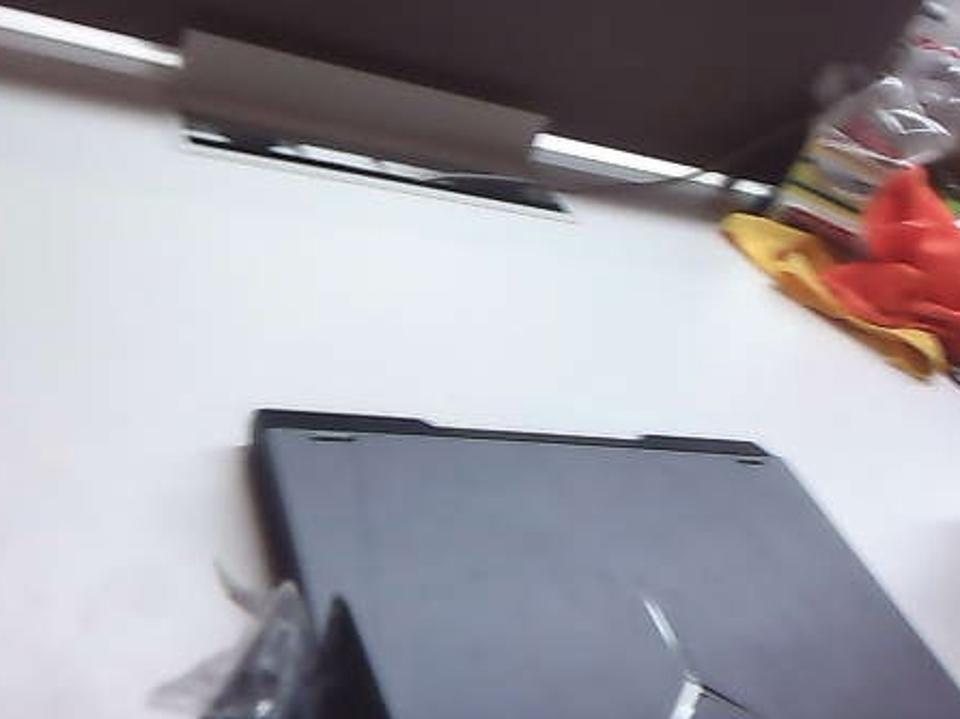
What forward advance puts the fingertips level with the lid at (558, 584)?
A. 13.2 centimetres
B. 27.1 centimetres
B
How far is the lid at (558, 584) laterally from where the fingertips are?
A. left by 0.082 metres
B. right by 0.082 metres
B
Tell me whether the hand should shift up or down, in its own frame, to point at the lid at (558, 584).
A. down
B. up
A
